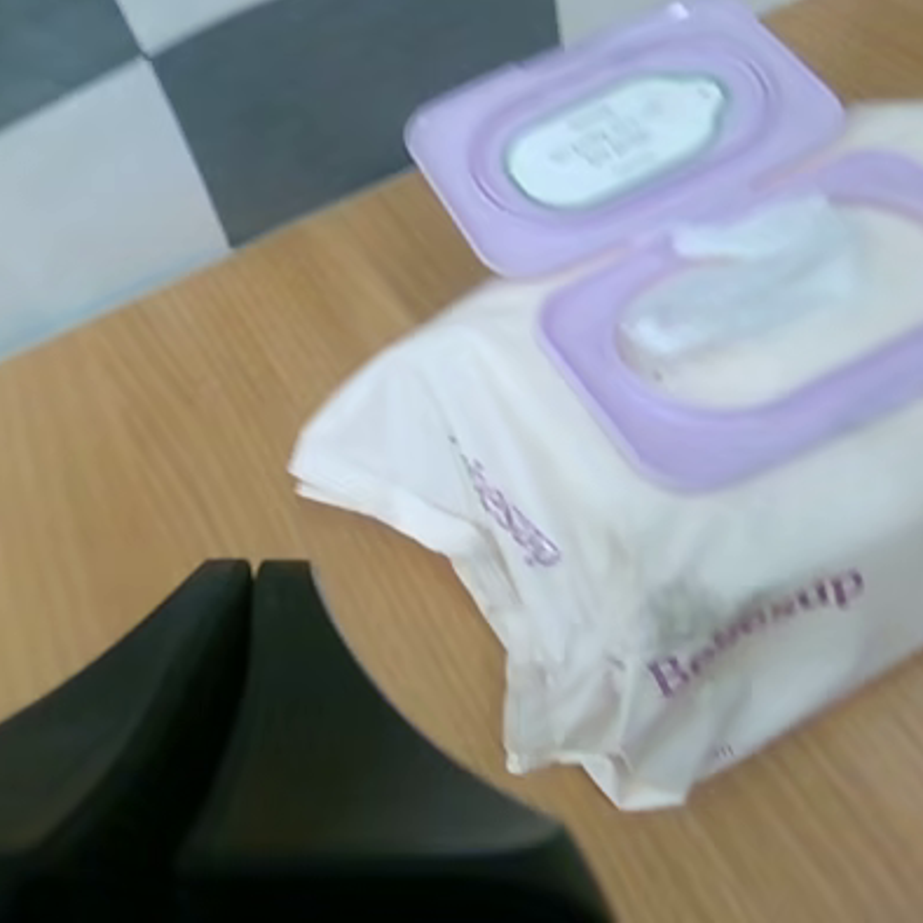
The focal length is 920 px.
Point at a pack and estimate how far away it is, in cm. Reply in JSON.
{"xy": [762, 502], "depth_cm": 19.4}
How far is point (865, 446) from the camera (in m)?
0.20
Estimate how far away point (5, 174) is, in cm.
30.9
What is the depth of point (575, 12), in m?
0.36
